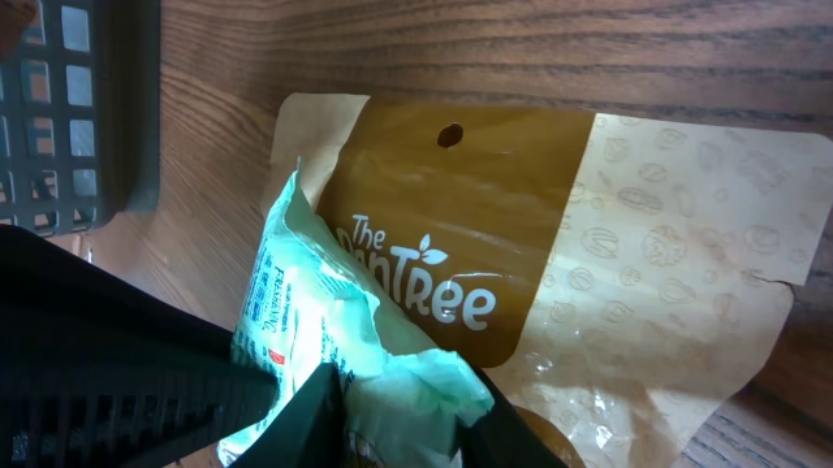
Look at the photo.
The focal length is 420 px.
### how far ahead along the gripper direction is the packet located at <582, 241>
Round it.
about 0.01 m

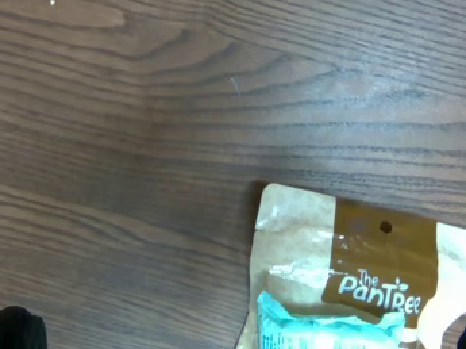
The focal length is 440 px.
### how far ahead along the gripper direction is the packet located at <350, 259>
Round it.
about 0.13 m

